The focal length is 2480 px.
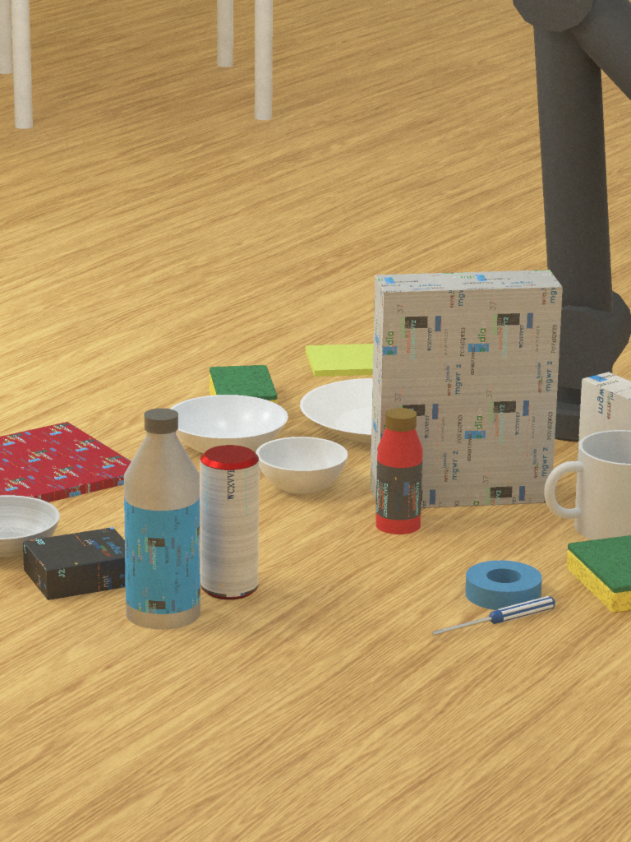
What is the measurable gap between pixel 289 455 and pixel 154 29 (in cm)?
217.7

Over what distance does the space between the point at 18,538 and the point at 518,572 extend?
1.523 ft

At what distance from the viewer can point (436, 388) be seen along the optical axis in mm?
2421

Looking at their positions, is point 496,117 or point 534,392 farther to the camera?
point 496,117

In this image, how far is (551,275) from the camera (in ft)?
7.98

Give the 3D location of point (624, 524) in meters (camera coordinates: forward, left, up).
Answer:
(2.376, -0.296, -0.099)

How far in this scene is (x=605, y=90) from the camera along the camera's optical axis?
4156mm

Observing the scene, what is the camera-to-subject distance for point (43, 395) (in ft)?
9.03

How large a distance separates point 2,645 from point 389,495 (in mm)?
430

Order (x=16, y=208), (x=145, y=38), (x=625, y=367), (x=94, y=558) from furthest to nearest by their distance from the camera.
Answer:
(x=145, y=38) → (x=16, y=208) → (x=625, y=367) → (x=94, y=558)

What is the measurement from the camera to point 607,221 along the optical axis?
259.9cm

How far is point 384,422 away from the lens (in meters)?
2.43

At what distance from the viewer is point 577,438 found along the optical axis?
263.4cm

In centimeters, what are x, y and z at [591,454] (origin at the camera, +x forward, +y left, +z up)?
(243.3, -27.0, -3.3)

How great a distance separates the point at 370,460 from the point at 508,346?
0.19m

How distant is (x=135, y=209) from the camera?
3450 mm

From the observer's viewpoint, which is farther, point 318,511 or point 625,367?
point 625,367
